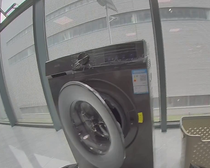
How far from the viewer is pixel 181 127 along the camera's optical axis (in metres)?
0.56

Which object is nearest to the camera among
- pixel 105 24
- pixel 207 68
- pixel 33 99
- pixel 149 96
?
pixel 149 96

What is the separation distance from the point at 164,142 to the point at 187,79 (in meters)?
0.68

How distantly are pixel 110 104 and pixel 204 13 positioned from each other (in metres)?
1.26

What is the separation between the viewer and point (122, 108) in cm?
57.1

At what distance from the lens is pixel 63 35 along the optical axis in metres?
1.51

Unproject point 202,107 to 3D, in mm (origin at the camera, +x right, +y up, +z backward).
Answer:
(1061, -226, -1014)

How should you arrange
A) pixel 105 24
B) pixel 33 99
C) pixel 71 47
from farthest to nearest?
pixel 33 99 > pixel 71 47 > pixel 105 24

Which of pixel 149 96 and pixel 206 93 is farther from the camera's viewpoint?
pixel 206 93

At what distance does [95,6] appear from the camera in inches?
50.67

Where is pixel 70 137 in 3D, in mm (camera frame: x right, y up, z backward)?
(-223, -318, -693)

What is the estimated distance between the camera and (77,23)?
1402mm

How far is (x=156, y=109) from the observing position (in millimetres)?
1169

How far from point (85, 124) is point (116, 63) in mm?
410

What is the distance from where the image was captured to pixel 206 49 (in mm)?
909

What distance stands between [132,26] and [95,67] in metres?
0.87

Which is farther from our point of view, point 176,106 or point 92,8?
point 92,8

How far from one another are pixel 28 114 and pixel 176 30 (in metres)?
2.60

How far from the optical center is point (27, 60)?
180.1 centimetres

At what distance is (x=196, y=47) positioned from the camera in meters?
0.94

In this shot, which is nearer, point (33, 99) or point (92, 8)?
point (92, 8)

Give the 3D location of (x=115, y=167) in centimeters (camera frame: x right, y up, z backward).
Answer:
(3.4, -37.5, -45.7)

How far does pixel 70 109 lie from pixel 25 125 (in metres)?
2.04
